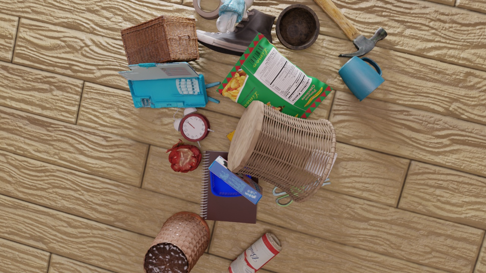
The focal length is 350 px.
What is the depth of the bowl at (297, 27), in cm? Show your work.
Edges: (297, 4), (297, 50)
Real size ≈ 12.9 cm
Size in the image = 50 - 4 = 46 px
Depth = focal length · real size / size in the image = 350 · 12.9 / 46 = 98.2 cm
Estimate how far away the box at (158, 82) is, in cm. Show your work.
Edges: (129, 86), (205, 84)
Real size ≈ 21.4 cm
Size in the image = √((205 - 129)² + (86 - 84)²) = 76 px
Depth = focal length · real size / size in the image = 350 · 21.4 / 76 = 98.6 cm
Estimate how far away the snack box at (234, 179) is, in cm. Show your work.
Edges: (212, 162), (260, 198)
Real size ≈ 16.0 cm
Size in the image = √((260 - 212)² + (198 - 162)²) = 60 px
Depth = focal length · real size / size in the image = 350 · 16.0 / 60 = 93.3 cm
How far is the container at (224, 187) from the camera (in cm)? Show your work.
Edges: (209, 173), (240, 196)
Real size ≈ 10.9 cm
Size in the image = √((240 - 209)² + (196 - 173)²) = 39 px
Depth = focal length · real size / size in the image = 350 · 10.9 / 39 = 97.8 cm
